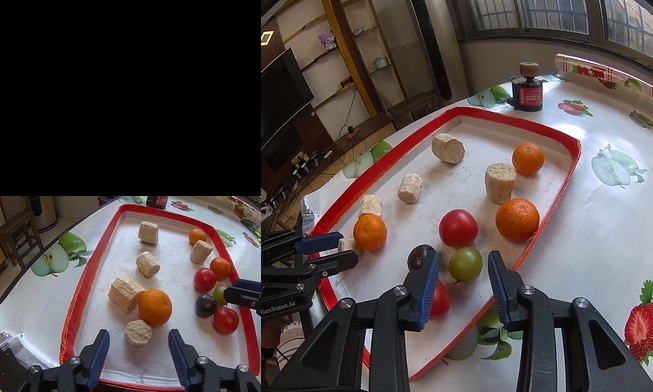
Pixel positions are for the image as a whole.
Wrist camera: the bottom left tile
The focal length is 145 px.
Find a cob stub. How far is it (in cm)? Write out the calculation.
Pixel: (139, 332)
Edge pixels: (124, 332), (152, 332)
Apparent size = 152 - 124 = 28 px
Real size ≈ 2.5 cm
Depth = focal length · real size / apparent size = 145 · 2.5 / 28 = 12.9 cm
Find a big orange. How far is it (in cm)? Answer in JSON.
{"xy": [155, 306], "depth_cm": 12.7}
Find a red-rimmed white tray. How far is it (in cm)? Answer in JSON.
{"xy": [80, 291], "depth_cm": 13.1}
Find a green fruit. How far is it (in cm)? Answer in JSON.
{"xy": [219, 294], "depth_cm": 17.0}
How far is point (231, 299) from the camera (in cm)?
14.0
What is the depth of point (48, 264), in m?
0.165
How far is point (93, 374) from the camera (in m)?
0.071
